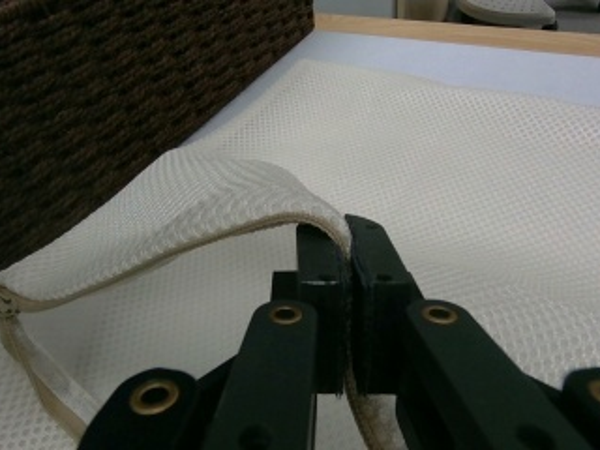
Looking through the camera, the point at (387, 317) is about 0.078 metres away.
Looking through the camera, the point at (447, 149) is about 0.257 metres away.
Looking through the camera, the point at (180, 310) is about 0.197 metres away.
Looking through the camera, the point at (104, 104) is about 0.246 metres away.
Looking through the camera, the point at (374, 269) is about 0.082 metres away.
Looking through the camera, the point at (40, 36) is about 0.207 metres away.
